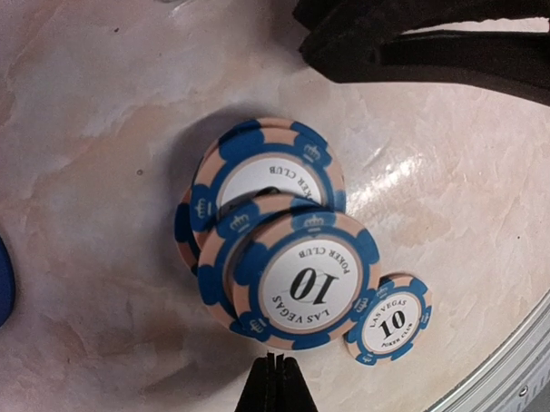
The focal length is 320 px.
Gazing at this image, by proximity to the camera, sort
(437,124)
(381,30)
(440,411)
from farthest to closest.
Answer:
(440,411) → (437,124) → (381,30)

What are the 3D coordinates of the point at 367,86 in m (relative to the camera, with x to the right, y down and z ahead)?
(0.030, -0.038, 0.095)

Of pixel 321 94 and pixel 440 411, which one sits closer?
pixel 321 94

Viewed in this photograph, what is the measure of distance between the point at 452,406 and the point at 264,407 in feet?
0.505

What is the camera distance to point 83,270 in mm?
84

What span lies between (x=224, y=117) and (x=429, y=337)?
0.124m

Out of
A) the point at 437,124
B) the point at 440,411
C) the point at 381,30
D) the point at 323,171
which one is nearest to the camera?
the point at 381,30

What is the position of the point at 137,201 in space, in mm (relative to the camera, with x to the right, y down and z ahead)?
(-39, -1, 85)

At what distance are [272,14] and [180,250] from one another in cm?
7.5

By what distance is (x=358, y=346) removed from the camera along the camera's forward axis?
0.363ft

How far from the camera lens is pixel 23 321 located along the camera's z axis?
0.264 feet

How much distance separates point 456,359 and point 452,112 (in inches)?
4.82

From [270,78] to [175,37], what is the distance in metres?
0.030

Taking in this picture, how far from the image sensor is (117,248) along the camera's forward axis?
0.086 metres

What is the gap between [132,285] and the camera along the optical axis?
0.089 metres

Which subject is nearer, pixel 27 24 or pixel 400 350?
pixel 27 24

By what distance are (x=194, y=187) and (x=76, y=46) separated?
56mm

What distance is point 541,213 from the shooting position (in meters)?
0.134

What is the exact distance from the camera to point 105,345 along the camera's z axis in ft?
0.294

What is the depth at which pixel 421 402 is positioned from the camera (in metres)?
0.136

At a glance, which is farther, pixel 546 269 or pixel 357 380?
pixel 546 269

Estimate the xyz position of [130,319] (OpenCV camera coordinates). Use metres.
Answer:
(-0.046, 0.036, 0.090)

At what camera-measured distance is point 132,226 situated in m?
0.086
